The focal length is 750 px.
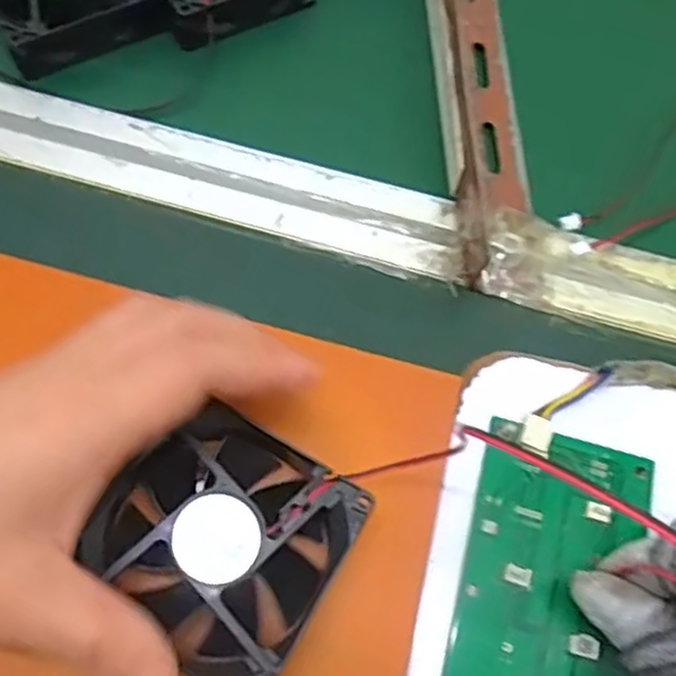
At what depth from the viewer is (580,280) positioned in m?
0.35

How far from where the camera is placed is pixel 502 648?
0.898 ft

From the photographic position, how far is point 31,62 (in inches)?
14.28

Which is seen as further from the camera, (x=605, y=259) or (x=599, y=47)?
(x=599, y=47)

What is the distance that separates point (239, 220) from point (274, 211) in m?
0.02

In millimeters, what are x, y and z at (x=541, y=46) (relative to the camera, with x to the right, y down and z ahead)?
(147, -213, 556)

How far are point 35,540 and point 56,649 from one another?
0.098 feet

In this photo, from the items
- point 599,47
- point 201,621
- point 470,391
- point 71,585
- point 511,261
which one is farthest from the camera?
point 599,47

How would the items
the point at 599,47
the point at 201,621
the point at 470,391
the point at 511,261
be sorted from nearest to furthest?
the point at 201,621 → the point at 470,391 → the point at 511,261 → the point at 599,47

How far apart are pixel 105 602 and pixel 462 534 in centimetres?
14.1

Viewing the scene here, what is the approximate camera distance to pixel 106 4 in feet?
1.20

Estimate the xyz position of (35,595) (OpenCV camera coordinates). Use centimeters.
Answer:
(-8.1, 6.9, 19.6)

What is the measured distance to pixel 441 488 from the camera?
0.959 ft

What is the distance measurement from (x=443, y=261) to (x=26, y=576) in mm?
226

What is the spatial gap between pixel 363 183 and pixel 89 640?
9.47 inches

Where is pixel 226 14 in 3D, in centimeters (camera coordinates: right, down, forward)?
(-5.8, -16.7, 38.1)

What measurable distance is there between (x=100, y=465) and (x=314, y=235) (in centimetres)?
17.4

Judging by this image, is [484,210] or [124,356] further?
[484,210]

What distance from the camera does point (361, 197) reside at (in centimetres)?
36.1

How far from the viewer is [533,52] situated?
1.832ft

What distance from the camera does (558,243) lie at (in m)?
0.35

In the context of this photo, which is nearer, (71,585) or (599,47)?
(71,585)

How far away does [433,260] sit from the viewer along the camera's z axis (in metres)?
0.35
